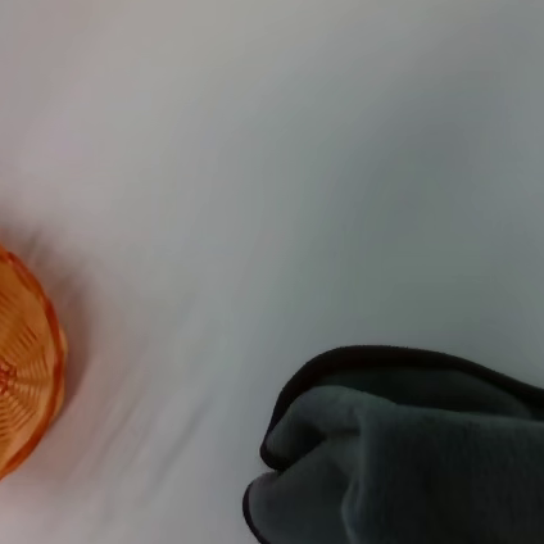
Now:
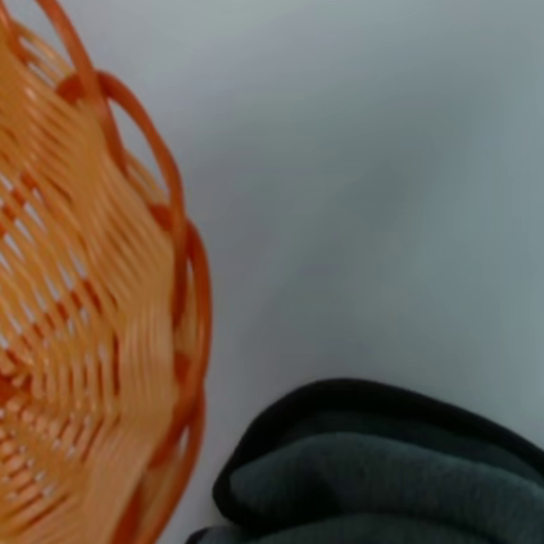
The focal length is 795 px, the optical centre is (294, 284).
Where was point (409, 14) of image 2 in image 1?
[321, 65]
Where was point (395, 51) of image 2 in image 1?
[317, 96]
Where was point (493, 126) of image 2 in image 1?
[403, 133]
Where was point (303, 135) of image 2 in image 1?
[264, 176]
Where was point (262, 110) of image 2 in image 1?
[231, 166]
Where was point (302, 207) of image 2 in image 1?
[275, 230]
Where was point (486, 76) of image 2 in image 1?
[389, 96]
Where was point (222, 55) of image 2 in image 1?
[193, 133]
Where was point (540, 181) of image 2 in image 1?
[448, 166]
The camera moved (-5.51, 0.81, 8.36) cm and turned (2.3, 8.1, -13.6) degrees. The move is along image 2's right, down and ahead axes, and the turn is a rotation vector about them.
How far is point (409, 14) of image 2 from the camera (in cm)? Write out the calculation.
Match in image 1: (321, 65)
Lens distortion: small
Corrected for the turn = (321, 65) rotated by (-2.3, -8.1, 13.6) degrees = (256, 98)
Shift in x = 256 - 409 = -153 px
Pixels from centre = 256 - 294 = -38 px
Depth = (focal length * move right - pixels from centre * move ahead) / shift = (795 * (-5.51) - (-38) * 8.36) / (-153) = (-4380.45 - (-317.68)) / (-153) = -4062.77 / (-153) = 26.6 cm
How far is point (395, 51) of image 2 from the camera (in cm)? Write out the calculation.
Match in image 1: (317, 96)
Lens distortion: small
Corrected for the turn = (317, 96) rotated by (-2.3, -8.1, 13.6) degrees = (245, 126)
Shift in x = 245 - 395 = -150 px
Pixels from centre = 245 - 294 = -49 px
Depth = (focal length * move right - pixels from centre * move ahead) / shift = (795 * (-5.51) - (-49) * 8.36) / (-150) = (-4380.45 - (-409.64)) / (-150) = -3970.81 / (-150) = 26.5 cm
